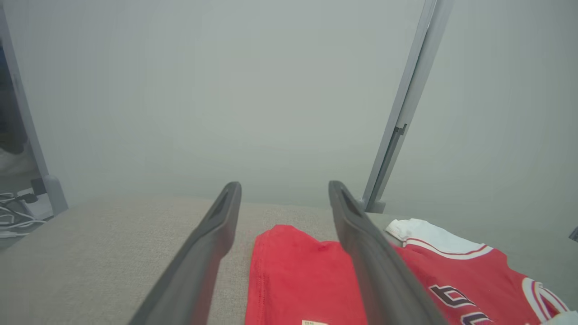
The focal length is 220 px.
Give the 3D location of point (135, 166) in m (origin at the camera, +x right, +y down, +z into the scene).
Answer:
(-0.449, -0.014, 0.626)

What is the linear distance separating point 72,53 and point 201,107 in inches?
12.67

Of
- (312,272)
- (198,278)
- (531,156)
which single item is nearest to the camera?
(198,278)

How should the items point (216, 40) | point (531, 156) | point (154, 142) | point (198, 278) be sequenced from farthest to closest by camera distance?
point (531, 156)
point (154, 142)
point (216, 40)
point (198, 278)

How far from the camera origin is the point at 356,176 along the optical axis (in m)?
0.71

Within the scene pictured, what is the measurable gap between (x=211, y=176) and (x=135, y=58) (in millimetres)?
354

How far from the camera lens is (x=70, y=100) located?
0.54 meters

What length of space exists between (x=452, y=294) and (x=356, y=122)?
48.8cm

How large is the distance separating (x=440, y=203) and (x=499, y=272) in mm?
525

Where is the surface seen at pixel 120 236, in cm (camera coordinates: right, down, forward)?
(-23.7, 9.2, 29.8)

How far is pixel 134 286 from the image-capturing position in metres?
0.23

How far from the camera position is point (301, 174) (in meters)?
0.69

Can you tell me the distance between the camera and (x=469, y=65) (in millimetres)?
596

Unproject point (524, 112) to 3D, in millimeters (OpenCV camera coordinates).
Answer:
(743, -188, 653)

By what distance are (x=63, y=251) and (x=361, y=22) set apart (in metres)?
0.72

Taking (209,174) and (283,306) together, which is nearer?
(283,306)

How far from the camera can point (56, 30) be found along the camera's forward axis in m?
0.47

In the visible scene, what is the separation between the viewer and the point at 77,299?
0.21 m

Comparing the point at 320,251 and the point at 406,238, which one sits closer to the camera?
the point at 320,251

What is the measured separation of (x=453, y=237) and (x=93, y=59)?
34.61 inches

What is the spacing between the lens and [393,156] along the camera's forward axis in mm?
698

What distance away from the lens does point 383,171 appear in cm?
72.1

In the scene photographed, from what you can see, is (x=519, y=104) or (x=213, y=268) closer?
(x=213, y=268)
